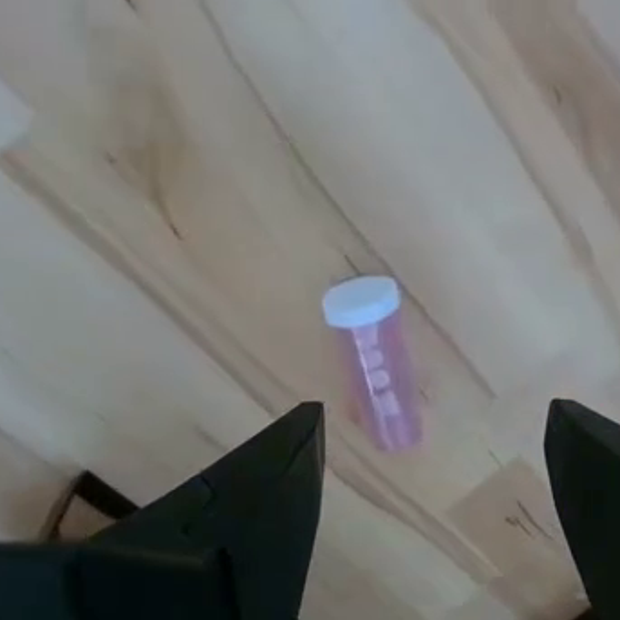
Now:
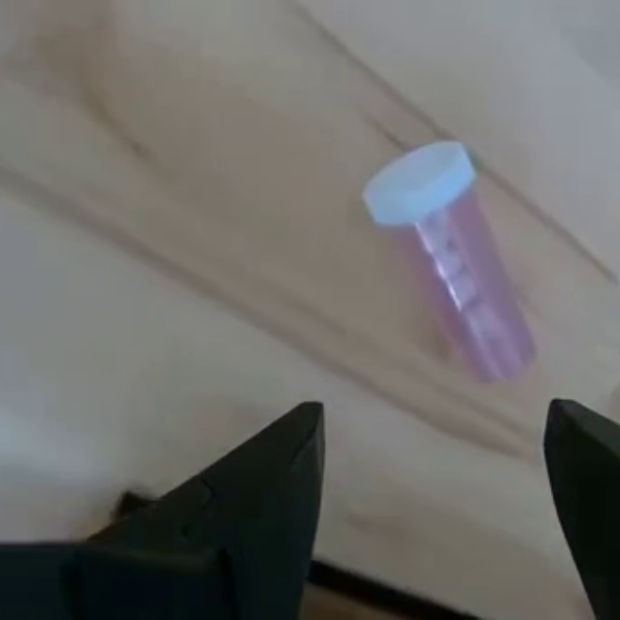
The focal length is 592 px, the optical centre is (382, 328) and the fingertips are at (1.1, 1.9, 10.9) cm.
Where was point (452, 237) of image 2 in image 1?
[378, 343]
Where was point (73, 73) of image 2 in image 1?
[149, 174]
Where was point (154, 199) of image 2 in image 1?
[177, 267]
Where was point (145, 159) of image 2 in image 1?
[180, 240]
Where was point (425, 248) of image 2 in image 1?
[356, 346]
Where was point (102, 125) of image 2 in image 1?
[158, 212]
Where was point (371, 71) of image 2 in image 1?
[348, 221]
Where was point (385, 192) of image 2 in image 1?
[336, 302]
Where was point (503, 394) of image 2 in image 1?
[392, 463]
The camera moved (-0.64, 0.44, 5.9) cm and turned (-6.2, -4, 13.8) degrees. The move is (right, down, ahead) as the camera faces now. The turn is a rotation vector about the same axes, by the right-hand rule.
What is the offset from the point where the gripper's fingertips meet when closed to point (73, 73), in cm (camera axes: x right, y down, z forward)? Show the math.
In image 1: (149, 174)
Lens distortion: small
Corrected for the turn = (149, 174) rotated by (6.2, 4, -13.8) degrees = (152, 165)
Shift in y = 165 − 73 = 92 px
Pixels from centre = 165 − 328 = -163 px
Depth = (focal length × move down − pixels from centre × move ahead) ÷ shift = (592 × 0.44 − (-163) × 5.9) ÷ 92 = (260.48 − (-961.7)) ÷ 92 = 1222.18 ÷ 92 = 13.3 cm
Right of the camera ≈ -7.1 cm
Down from the camera ≈ -5.8 cm
Offset = (right, down, depth) − fingertips = (-7.1, -5.8, 13.3) − (1.1, 1.9, 10.9) = (-8.2, -7.7, 2.4) cm
Would closing now pinch that exact spot? no
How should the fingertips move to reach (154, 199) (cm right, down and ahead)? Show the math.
In image 1: (177, 267)
Lens distortion: small
Corrected for the turn = (177, 267) rotated by (6.2, 4, -13.8) degrees = (204, 250)
Shift in y = 250 − 199 = 51 px
Pixels from centre = 250 − 328 = -78 px
Depth = (focal length × move down − pixels from centre × move ahead) ÷ shift = (592 × 0.44 − (-78) × 5.9) ÷ 51 = (260.48 − (-460.2)) ÷ 51 = 720.68 ÷ 51 = 14.1 cm
Right of the camera = (x − centre x) × depth ÷ focal length = (154 − 382) × 14.1 ÷ 592 = -5.4 cm
Down from the camera = (y − centre y) × depth ÷ focal length = (199 − 328) × 14.1 ÷ 592 = -3.1 cm
Offset = (right, down, depth) − fingertips = (-5.4, -3.1, 14.1) − (1.1, 1.9, 10.9) = (-6.5, -5.0, 3.2) cm
Would closing now pinch that exact spot? no
